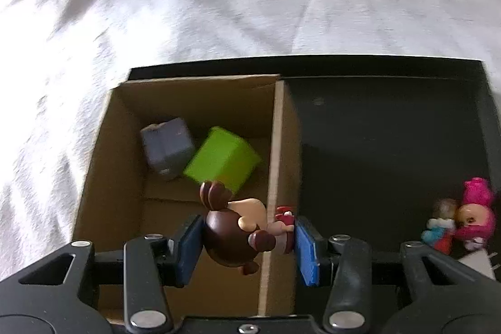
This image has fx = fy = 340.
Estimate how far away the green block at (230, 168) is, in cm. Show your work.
Actual size ~ 4.8 cm
Endpoints: (199, 148), (247, 179)
Size in the image = sqrt((247 - 199)**2 + (179 - 148)**2) = 57 px
Depth = focal length * actual size / size in the image = 340 * 4.8 / 57 = 28.6 cm
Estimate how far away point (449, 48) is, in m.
0.351
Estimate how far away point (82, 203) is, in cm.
23.7
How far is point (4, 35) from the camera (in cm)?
58.3
